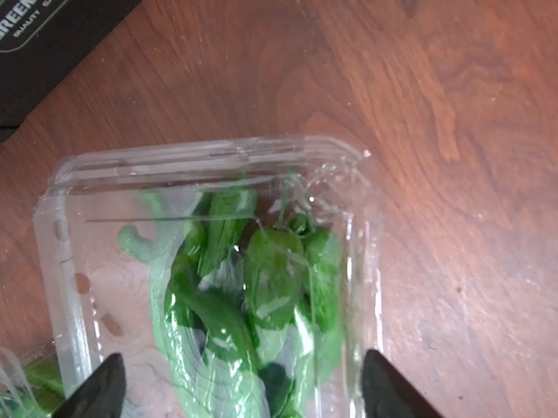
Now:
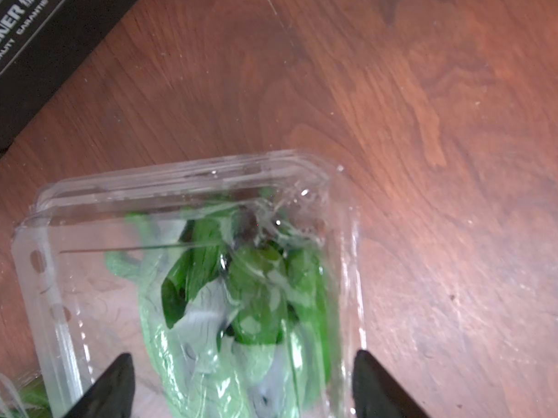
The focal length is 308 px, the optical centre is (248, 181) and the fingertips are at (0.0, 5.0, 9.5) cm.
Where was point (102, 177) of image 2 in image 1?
[123, 152]
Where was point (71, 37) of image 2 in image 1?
[94, 14]
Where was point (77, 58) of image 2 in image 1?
[96, 37]
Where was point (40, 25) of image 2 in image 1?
out of view
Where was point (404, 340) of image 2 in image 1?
[409, 331]
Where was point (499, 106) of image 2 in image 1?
[515, 103]
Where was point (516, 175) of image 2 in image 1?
[528, 171]
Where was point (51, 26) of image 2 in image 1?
[75, 1]
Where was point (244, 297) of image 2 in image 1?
[262, 277]
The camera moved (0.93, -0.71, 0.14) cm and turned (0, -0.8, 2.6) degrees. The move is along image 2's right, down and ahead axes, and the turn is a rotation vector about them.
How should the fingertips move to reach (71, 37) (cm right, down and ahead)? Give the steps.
Match in image 1: (94, 14)
Lens distortion: small
Without the rotation = (94, 14) rotated by (0, 0.8, -2.6) degrees = (92, 22)
Disparity in x = 92 − 71 = 21 px
Pixels from centre = 92 − 248 = -156 px
Depth = (focal length × move right − pixels from centre × move ahead) / disparity = (308 × 0.93 − (-156) × 0.14) / 21 = (286.44 − (-21.84)) / 21 = 308.28 / 21 = 14.7 cm
Right of the camera ≈ -8.4 cm
Down from the camera ≈ -6.5 cm
From the fingertips = (right, down, depth) − fingertips = (-8.4, -6.5, 14.7) − (0.0, 5.0, 9.5) = (-8.4, -11.5, 5.2) cm
Is that point where the fingertips would close? no
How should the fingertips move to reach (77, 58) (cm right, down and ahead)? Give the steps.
Match in image 1: (96, 37)
Lens distortion: small
Without the rotation = (96, 37) rotated by (0, 0.8, -2.6) degrees = (95, 45)
Disparity in x = 95 − 77 = 18 px
Pixels from centre = 95 − 248 = -153 px
Depth = (focal length × move right − pixels from centre × move ahead) / disparity = (308 × 0.93 − (-153) × 0.14) / 18 = (286.44 − (-21.42)) / 18 = 307.86 / 18 = 17.1 cm
Right of the camera ≈ -9.5 cm
Down from the camera ≈ -6.4 cm
From the fingertips = (right, down, depth) − fingertips = (-9.5, -6.4, 17.1) − (0.0, 5.0, 9.5) = (-9.5, -11.4, 7.6) cm
Is that point where the fingertips would close? no
